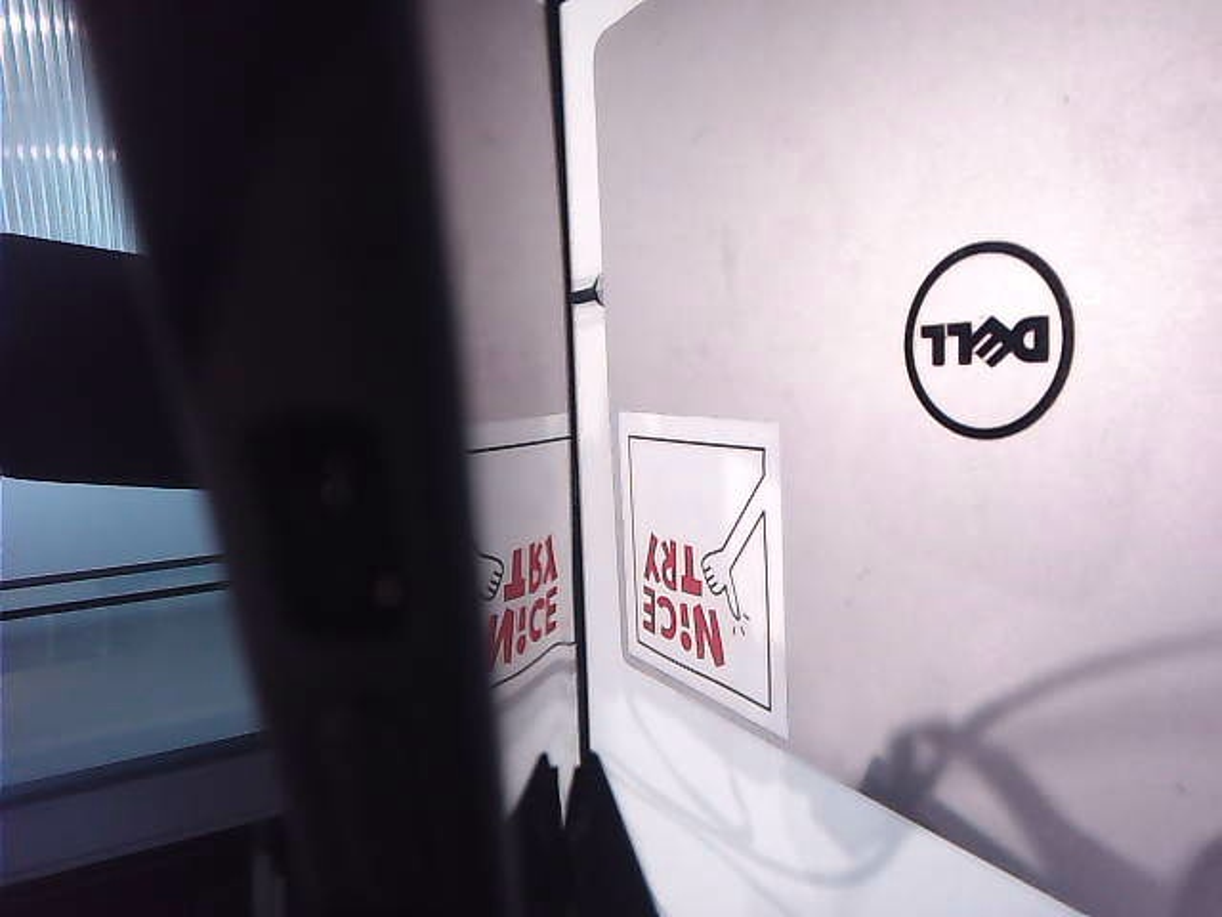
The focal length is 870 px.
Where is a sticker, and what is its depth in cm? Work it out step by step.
Position in the image: (697, 478)
Endpoints: (698, 419), (706, 696)
Size in the image = sqrt((706 - 698)^2 + (696 - 419)^2) = 277 px
Physical size ≈ 9.1 cm
Distance from the camera = focal length * physical size / size in the image = 870 * 9.1 / 277 = 28.6 cm
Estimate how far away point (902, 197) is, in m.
0.19
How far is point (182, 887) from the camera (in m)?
2.61
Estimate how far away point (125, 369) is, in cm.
126.6
